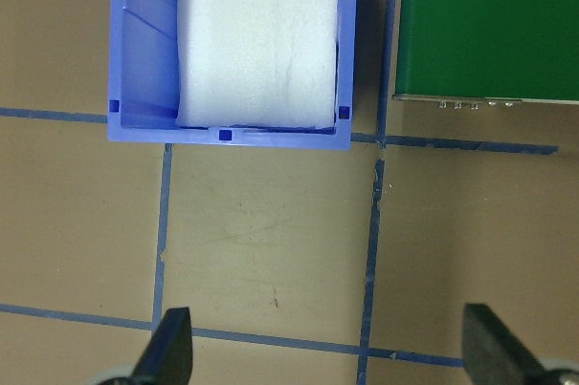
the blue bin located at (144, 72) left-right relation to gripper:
left
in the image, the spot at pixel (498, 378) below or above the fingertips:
below
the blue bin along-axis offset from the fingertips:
25.8 centimeters
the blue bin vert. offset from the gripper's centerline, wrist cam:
up by 10.7 centimeters
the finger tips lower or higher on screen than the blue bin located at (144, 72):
lower
